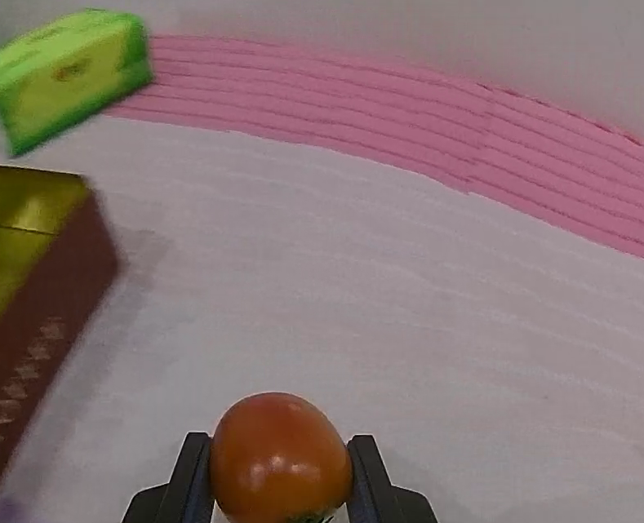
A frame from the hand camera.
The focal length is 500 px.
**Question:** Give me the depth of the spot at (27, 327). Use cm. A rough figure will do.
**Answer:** Around 17 cm.

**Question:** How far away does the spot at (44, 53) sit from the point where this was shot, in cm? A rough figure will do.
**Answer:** Maybe 31 cm.

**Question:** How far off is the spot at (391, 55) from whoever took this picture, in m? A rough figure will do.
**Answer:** 0.40 m or so.

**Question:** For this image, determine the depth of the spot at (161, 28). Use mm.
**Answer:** 465 mm from the camera.

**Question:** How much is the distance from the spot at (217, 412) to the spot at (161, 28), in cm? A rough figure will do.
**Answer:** About 43 cm.

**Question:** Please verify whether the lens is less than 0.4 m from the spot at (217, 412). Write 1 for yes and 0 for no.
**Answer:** 1

